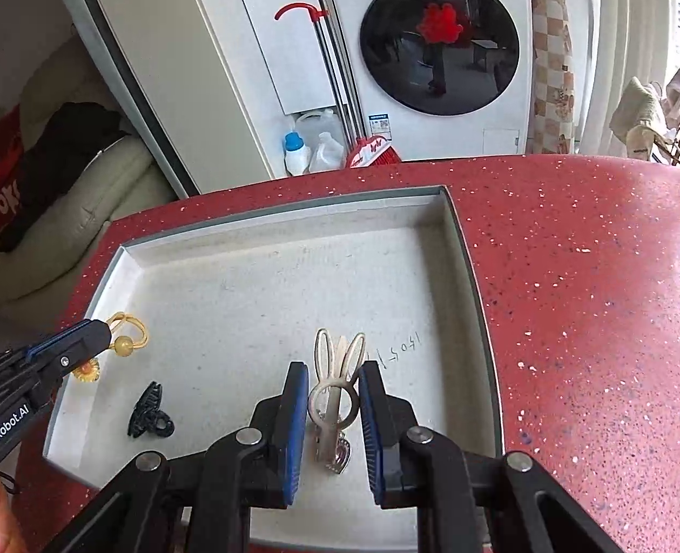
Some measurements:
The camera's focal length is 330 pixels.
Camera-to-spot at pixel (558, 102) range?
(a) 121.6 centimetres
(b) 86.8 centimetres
b
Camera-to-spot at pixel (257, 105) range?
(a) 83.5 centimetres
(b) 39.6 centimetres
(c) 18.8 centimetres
a
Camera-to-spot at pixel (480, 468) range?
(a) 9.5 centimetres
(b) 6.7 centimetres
b
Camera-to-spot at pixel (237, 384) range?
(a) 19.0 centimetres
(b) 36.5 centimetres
a
